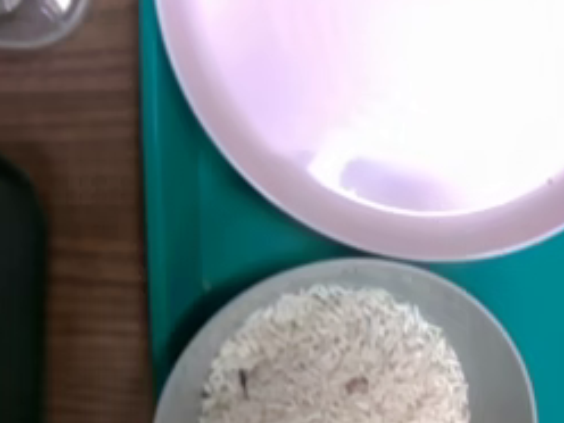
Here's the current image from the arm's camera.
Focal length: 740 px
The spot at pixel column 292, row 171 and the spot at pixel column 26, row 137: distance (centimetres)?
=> Around 8.7 cm.
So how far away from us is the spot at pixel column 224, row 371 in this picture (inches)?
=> Depth: 10.1 in.
